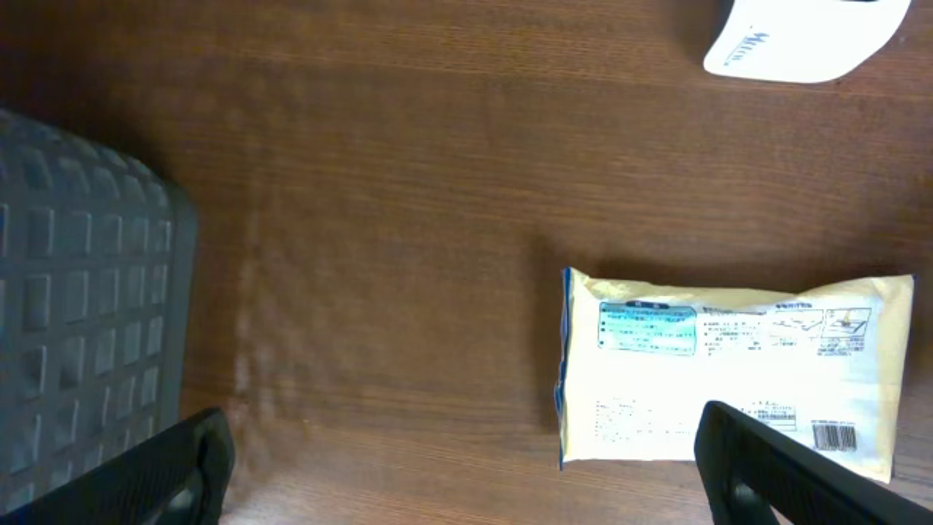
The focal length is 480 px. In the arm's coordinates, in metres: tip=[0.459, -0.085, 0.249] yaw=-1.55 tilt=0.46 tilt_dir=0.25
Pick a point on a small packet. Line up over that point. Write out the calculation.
Small packet: pixel (785, 355)
Going straight down, the gripper lands at: (507, 307)
Offset right in the image ≈ 0.180 m
Offset up in the image ≈ -0.026 m
Image right, in the arm's axes = (cos(yaw), sin(yaw)) = (cos(-1.55), sin(-1.55)) = (0.021, -1.000)
Image up, in the arm's axes = (-sin(yaw), cos(yaw)) = (1.000, 0.021)
Move = offset right × image right + offset up × image up = 0.180 × (0.021, -1.000) + (-0.026) × (1.000, 0.021) = (-0.022, -0.181) m
Goal = tip + move = (0.459, -0.085) + (-0.022, -0.181) = (0.437, -0.266) m
Distance to move = √((-0.022)² + (-0.181)²) = 0.182 m
Lined up already (within 0.02 m)? 0.182 ≥ 0.02, so no
